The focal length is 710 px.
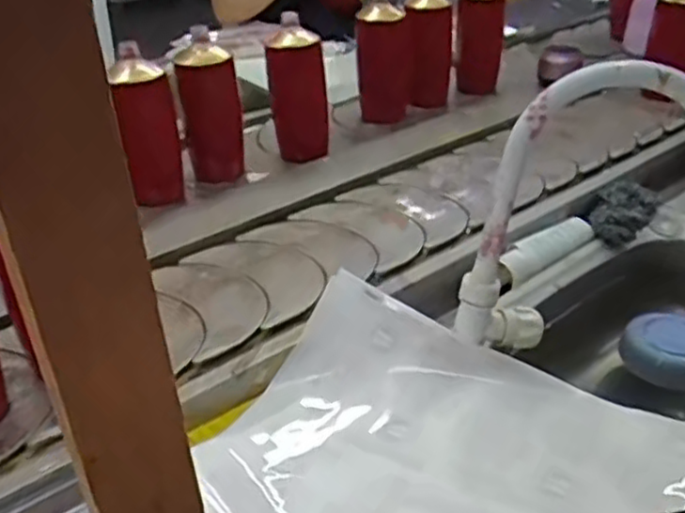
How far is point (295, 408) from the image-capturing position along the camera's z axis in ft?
2.08

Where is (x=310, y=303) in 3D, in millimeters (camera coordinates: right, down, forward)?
(-33, 48, 728)

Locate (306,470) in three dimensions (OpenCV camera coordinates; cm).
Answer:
(-3.0, 17.8, 59.5)

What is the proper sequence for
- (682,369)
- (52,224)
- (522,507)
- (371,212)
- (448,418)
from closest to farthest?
(52,224), (522,507), (448,418), (682,369), (371,212)

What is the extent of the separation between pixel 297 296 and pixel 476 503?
304mm

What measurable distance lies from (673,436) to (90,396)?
0.51m

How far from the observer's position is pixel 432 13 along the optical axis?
116.7cm

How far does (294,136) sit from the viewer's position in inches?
40.67

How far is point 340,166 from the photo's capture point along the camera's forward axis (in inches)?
41.02

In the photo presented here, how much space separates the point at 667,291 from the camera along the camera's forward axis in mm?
929

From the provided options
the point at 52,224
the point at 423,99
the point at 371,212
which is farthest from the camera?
the point at 423,99

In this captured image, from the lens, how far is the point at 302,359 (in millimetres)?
657

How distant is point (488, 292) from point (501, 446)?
13.8 cm

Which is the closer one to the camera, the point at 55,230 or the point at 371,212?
the point at 55,230

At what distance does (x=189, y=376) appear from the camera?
0.66 metres

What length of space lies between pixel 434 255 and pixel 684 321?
0.30m

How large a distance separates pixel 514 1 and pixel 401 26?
49.75 inches

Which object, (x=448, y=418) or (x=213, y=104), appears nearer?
(x=448, y=418)

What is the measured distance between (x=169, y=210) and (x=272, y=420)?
0.39 meters

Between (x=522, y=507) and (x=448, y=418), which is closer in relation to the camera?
(x=522, y=507)

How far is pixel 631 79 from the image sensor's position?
1.871 feet

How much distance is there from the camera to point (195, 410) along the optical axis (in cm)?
62.7

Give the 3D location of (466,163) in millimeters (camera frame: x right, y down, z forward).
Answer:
(180, -135, 1034)
